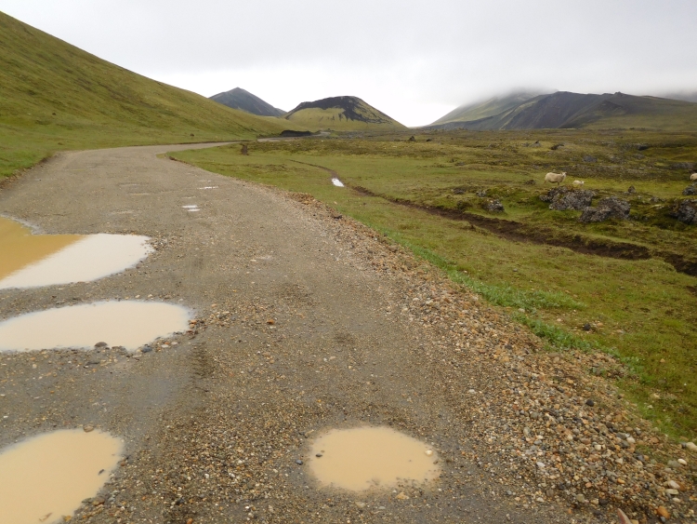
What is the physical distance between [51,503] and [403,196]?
3701 centimetres

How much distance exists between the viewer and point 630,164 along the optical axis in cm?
7600

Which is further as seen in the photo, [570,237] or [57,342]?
[570,237]

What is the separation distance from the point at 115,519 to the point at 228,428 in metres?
2.21

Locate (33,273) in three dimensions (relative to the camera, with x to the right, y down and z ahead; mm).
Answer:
(-11244, 399, 15406)

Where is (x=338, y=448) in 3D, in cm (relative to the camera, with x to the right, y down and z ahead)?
(-17, 329, 764)

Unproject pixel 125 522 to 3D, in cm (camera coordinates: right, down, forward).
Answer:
(-304, 356, 589)

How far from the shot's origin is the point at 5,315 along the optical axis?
39.0ft

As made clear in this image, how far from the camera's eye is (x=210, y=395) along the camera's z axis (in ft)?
28.8

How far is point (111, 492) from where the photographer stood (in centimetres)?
641

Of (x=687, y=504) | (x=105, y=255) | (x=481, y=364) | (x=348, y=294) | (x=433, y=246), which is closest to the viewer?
(x=687, y=504)

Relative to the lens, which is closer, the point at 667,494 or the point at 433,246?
the point at 667,494

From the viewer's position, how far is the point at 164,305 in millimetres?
12836

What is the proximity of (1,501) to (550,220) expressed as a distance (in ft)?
106

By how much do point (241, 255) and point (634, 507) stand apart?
14.5 meters

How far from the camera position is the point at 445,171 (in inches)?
2350

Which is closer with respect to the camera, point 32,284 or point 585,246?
point 32,284

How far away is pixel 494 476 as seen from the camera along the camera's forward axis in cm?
714

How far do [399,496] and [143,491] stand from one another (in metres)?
3.85

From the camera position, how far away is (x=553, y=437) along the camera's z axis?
8.04 meters

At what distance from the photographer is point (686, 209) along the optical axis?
91.1 feet

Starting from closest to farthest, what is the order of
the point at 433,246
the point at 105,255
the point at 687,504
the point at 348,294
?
the point at 687,504, the point at 348,294, the point at 105,255, the point at 433,246

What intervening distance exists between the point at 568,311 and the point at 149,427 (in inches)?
549
